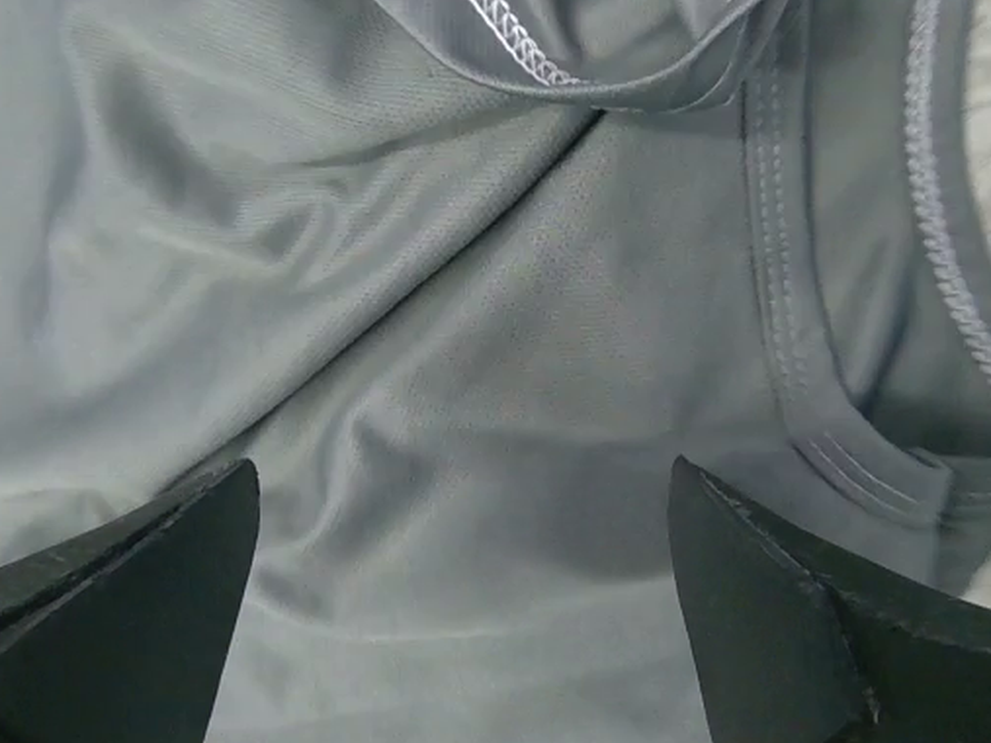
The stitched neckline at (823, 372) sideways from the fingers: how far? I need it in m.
0.080m right
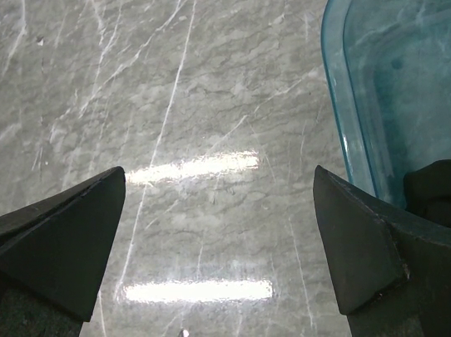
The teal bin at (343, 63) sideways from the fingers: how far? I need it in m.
0.078m right
